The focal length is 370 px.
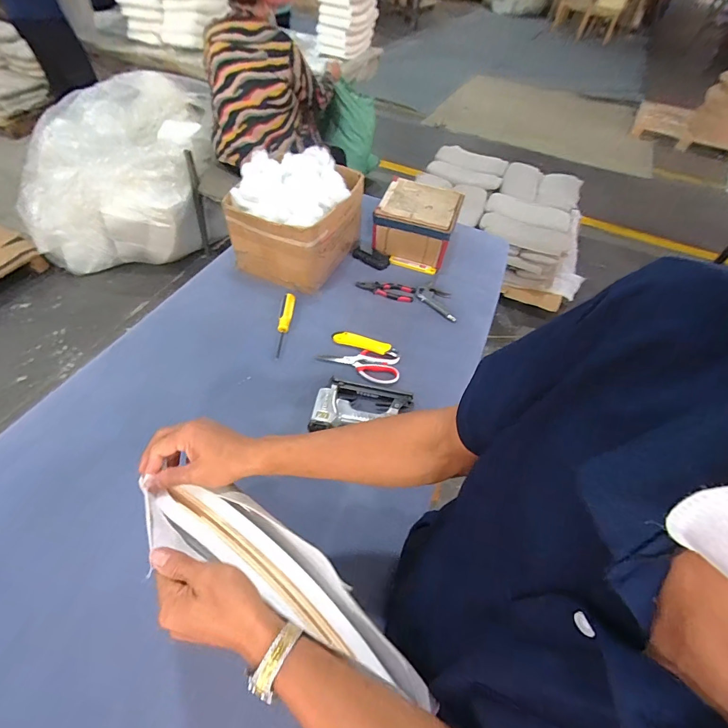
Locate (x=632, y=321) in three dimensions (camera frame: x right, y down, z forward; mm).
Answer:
(159, -25, 221)

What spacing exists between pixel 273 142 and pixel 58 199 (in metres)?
1.055

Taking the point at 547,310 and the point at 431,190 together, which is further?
the point at 547,310

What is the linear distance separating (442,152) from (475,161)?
227 mm

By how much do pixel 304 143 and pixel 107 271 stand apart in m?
1.301

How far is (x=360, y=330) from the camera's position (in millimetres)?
924

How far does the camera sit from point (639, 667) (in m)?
0.160

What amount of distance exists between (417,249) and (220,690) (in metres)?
0.995

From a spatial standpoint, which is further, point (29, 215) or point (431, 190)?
point (29, 215)

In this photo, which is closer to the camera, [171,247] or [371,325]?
[371,325]

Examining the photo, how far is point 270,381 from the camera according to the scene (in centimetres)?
80.4

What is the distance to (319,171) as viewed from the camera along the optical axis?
0.934 metres

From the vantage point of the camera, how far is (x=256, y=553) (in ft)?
1.363

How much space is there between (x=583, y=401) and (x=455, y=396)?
0.590 m

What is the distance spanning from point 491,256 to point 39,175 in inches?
86.10

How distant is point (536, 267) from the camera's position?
189.6 cm

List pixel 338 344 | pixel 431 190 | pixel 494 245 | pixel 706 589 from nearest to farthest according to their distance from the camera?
pixel 706 589 → pixel 338 344 → pixel 431 190 → pixel 494 245

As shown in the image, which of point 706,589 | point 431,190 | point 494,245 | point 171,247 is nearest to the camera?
point 706,589

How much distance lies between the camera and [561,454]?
0.245 metres

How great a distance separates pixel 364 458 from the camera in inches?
16.46

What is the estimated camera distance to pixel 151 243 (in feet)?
6.323

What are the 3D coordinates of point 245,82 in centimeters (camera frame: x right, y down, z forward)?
(-51.4, -122.3, 161.6)

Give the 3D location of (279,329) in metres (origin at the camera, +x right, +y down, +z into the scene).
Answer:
(-0.201, -0.082, 0.886)
